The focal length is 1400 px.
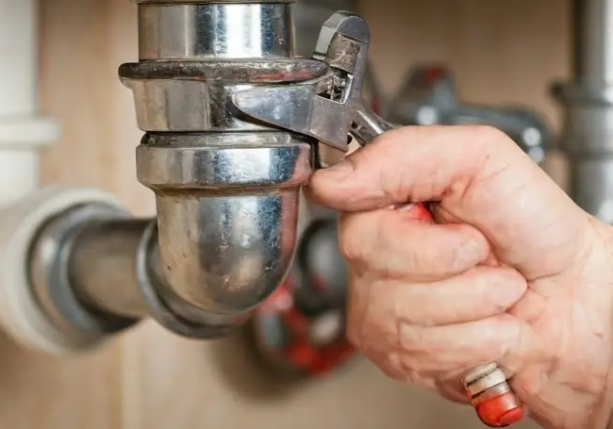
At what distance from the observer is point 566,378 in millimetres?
570

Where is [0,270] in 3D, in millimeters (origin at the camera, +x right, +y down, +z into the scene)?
(-139, 25, 650)

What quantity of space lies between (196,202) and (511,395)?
152mm

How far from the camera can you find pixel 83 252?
2.06ft

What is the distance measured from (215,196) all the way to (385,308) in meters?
0.11

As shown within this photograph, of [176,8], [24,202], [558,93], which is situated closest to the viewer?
[176,8]

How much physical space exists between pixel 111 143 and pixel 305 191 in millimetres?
314

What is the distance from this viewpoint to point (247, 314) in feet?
1.75

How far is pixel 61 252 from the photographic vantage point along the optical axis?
2.09ft

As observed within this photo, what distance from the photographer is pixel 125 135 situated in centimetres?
82

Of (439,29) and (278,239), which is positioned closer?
(278,239)

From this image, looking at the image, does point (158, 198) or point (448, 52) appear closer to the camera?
point (158, 198)

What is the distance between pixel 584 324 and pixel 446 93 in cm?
30

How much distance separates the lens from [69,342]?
659 mm

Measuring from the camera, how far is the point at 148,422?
0.85 metres

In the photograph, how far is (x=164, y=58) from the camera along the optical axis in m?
0.46

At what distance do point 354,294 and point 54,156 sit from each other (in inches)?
11.1

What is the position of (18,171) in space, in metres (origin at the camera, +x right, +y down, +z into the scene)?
(-0.14, -0.02, 0.69)

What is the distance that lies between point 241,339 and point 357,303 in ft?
1.00

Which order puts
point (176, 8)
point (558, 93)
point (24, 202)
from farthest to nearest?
1. point (558, 93)
2. point (24, 202)
3. point (176, 8)

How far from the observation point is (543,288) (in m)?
0.56

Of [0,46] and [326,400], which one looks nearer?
[0,46]

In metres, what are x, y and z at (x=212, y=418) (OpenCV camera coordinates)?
(-0.06, 0.12, 0.87)
